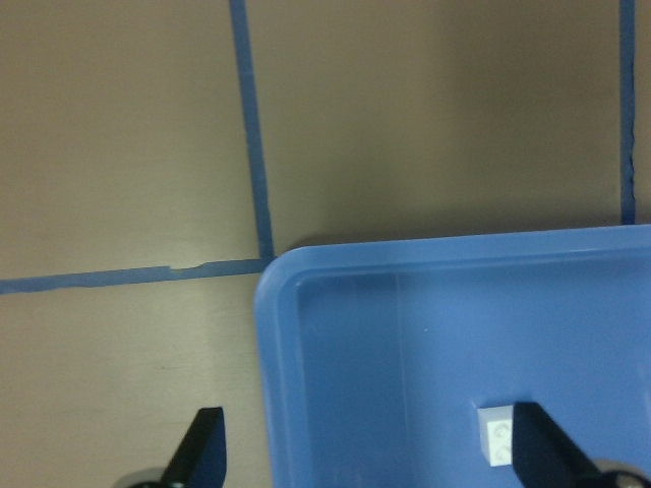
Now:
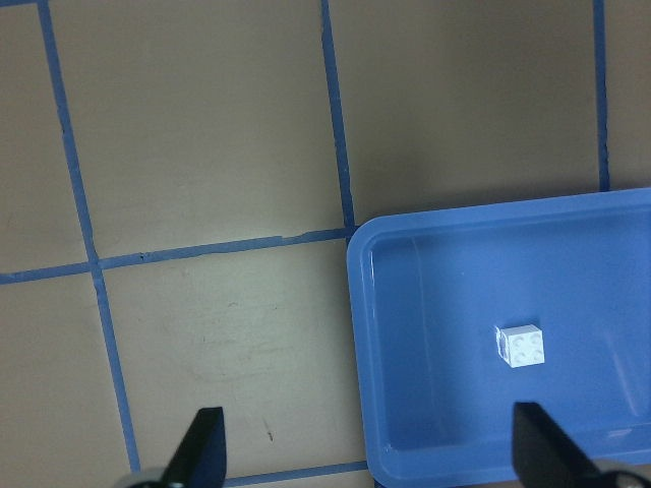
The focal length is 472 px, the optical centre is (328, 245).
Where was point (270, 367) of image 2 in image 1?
[151, 449]
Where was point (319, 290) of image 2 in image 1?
[224, 344]
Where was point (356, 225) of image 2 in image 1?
[274, 256]
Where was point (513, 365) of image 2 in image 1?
[493, 463]
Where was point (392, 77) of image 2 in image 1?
[335, 47]
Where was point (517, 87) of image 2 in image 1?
[512, 71]
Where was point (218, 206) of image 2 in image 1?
[80, 220]
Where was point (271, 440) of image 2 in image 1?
out of view
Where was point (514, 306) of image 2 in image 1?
[497, 378]
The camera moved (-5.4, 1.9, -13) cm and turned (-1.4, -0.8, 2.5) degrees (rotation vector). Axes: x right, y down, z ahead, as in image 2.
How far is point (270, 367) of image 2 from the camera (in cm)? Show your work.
Match in image 1: (151, 449)
Lens distortion: small
Corrected for the turn = (151, 449) rotated by (1.4, 0.8, -2.5) degrees = (169, 442)
Shift in x = 169 - 270 = -101 px
Pixels from centre = 169 - 328 = -159 px
Depth = (focal length × move right - pixels from centre × move ahead) / shift = (472 × (-5.4) - (-159) × (-13)) / (-101) = (-2548.8 - 2067) / (-101) = -4615.8 / (-101) = 45.7 cm
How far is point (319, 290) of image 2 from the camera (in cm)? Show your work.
Match in image 1: (224, 344)
Lens distortion: small
Corrected for the turn = (224, 344) rotated by (1.4, 0.8, -2.5) degrees = (236, 336)
Shift in x = 236 - 319 = -83 px
Pixels from centre = 236 - 328 = -92 px
Depth = (focal length × move right - pixels from centre × move ahead) / shift = (472 × (-5.4) - (-92) × (-13)) / (-83) = (-2548.8 - 1196) / (-83) = -3744.8 / (-83) = 45.1 cm
